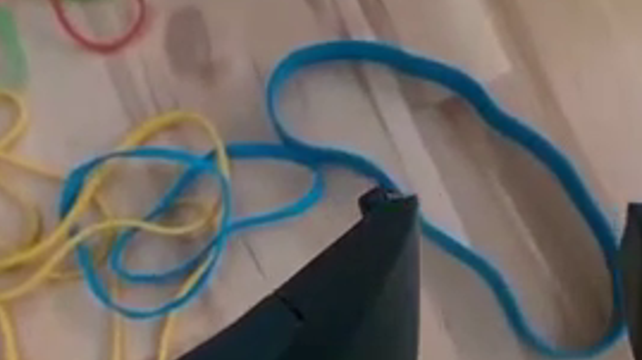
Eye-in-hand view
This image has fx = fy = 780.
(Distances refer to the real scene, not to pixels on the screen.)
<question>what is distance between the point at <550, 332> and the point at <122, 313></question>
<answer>around 144 millimetres</answer>
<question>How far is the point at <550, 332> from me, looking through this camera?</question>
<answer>around 266 millimetres</answer>
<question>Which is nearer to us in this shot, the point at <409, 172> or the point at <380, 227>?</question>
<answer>the point at <380, 227></answer>
